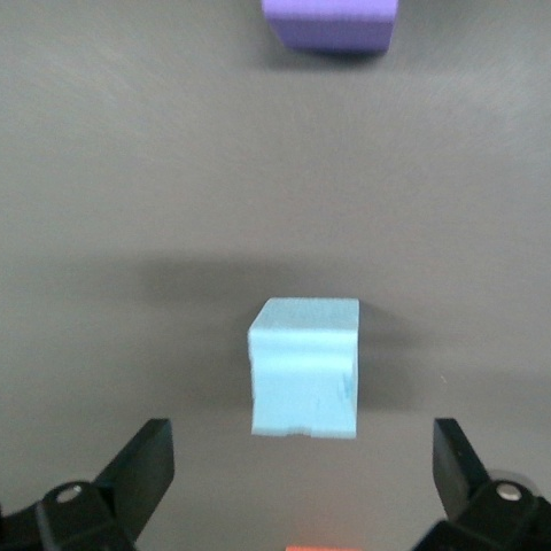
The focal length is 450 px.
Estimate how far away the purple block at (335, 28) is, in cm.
22.3
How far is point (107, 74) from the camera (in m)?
0.270
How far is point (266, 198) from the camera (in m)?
0.280
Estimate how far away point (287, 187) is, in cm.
27.7
